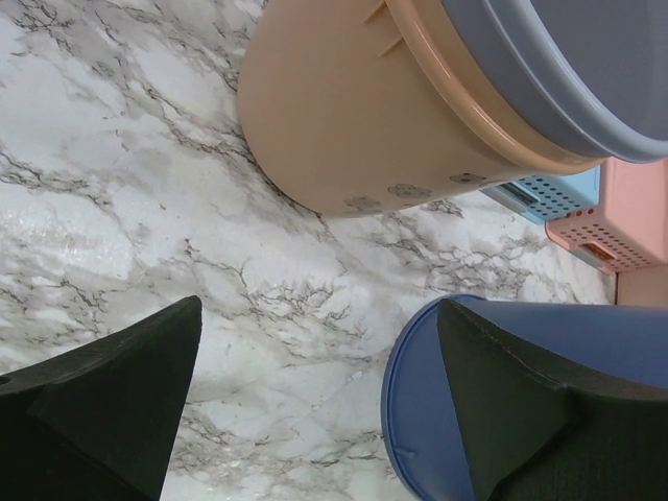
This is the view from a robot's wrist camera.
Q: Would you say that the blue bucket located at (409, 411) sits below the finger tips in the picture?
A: Yes.
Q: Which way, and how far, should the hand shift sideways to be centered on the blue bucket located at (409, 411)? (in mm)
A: About 77 mm to the right.
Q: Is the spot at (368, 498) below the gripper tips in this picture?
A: Yes.
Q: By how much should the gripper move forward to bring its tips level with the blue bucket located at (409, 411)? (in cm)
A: 5.8 cm.
